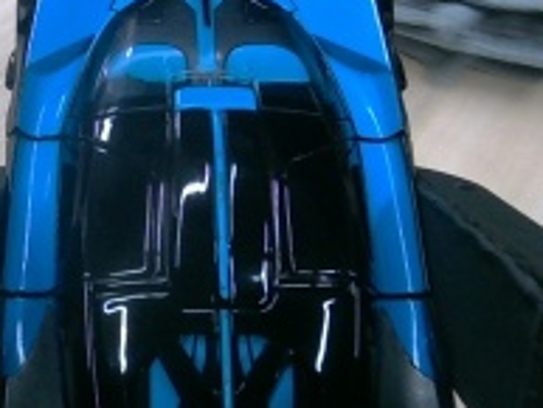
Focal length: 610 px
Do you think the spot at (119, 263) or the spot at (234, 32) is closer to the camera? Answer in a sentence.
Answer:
Of the spot at (119, 263) and the spot at (234, 32), the one in front from the camera's view is the spot at (119, 263).
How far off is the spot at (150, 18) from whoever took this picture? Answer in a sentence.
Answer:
The spot at (150, 18) has a depth from the camera of 9.2 cm.
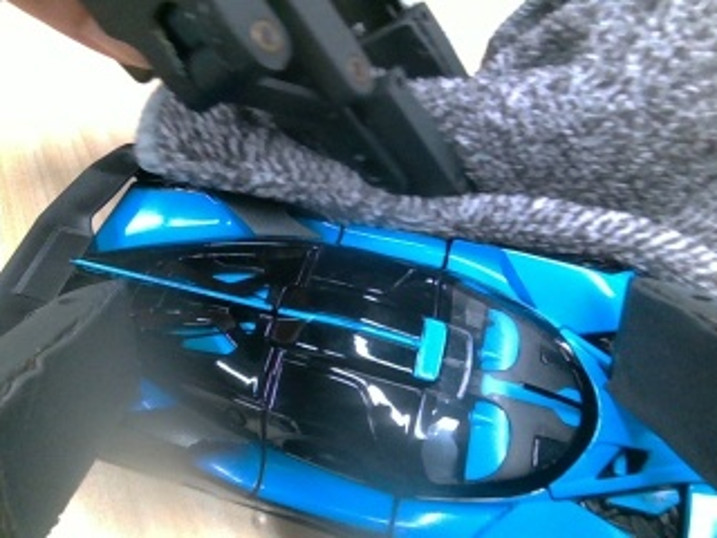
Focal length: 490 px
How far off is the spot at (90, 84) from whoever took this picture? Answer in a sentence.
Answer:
The spot at (90, 84) has a depth from the camera of 17.9 cm.
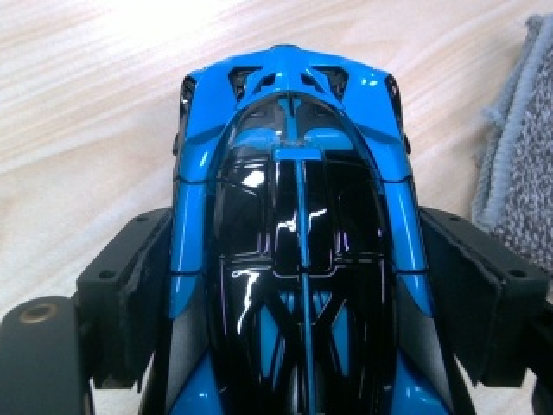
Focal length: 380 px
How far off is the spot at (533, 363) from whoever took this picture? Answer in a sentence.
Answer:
The spot at (533, 363) has a depth from the camera of 6.5 cm.
